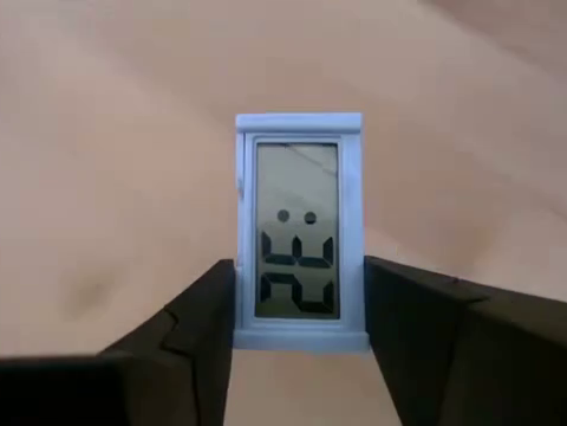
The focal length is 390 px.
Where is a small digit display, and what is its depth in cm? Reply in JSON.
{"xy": [297, 225], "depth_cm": 10.0}
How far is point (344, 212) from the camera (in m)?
0.10
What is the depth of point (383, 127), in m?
0.16
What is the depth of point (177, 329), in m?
0.07
